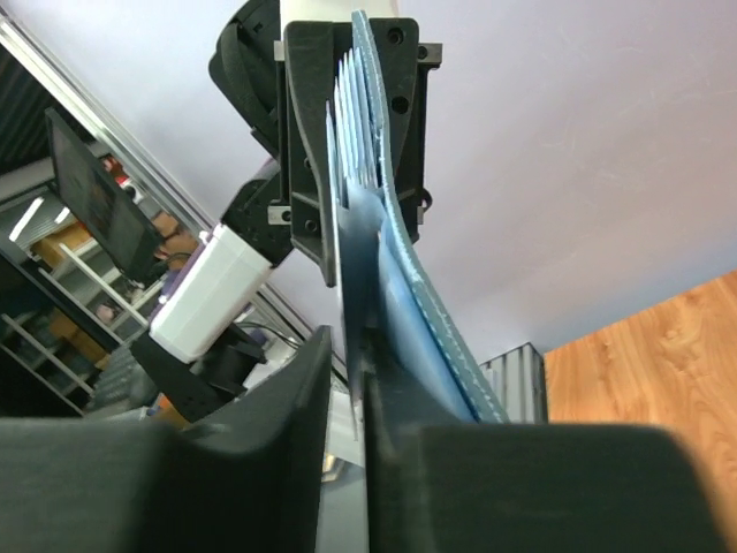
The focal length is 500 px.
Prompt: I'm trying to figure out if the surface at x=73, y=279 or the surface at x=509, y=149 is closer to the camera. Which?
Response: The surface at x=509, y=149.

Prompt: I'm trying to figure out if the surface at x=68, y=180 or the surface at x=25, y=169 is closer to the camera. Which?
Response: The surface at x=68, y=180.

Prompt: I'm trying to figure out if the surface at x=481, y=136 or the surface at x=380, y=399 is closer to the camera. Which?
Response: The surface at x=380, y=399.

